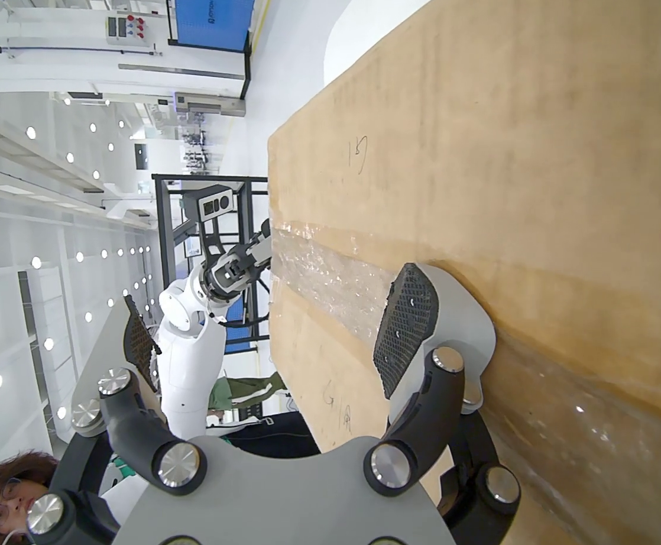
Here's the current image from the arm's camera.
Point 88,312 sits 431.1 cm from the camera.
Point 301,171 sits 20.4 cm from the camera.
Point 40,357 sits 333.2 cm from the camera.
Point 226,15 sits 300.2 cm from the camera.
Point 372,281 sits 14.7 cm from the camera.
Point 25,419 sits 286.2 cm from the camera.
